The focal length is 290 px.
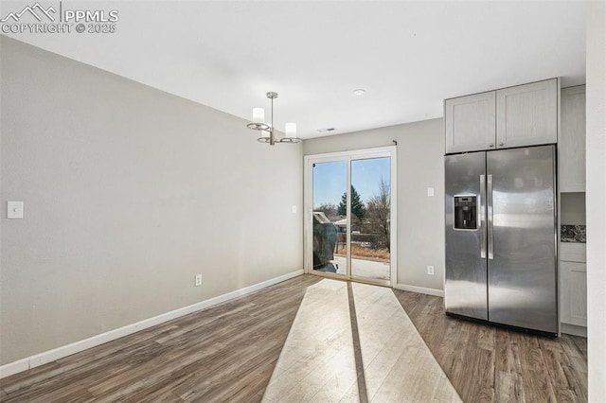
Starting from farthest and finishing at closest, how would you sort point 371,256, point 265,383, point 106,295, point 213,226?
point 371,256, point 213,226, point 106,295, point 265,383

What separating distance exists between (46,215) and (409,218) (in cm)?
429

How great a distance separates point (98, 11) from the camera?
1.97 meters

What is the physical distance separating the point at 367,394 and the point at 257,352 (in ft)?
3.43

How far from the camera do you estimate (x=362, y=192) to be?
16.5 ft

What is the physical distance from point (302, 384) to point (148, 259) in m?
2.05

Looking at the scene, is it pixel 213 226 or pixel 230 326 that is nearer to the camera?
pixel 230 326

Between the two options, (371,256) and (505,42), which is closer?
(505,42)

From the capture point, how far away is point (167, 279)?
10.9ft

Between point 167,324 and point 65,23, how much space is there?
2.88 m

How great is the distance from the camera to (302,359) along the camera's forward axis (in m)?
2.48

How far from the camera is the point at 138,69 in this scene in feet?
9.05

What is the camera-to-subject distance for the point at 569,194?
3324 mm

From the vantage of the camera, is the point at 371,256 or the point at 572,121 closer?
the point at 572,121

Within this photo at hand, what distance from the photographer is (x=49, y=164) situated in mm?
2451

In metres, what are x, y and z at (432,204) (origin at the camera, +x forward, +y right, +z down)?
(4.32, 1.90, 0.05)

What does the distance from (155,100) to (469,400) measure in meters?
3.86

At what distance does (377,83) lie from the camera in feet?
10.0

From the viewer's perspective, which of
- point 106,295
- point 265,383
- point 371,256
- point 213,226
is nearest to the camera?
point 265,383

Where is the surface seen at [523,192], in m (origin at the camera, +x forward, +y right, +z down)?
(3.00, 2.25, -0.09)

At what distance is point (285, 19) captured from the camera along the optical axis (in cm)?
203

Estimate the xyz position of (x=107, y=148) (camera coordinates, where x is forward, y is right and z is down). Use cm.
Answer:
(282, -187, -50)

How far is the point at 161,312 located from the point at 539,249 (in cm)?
401
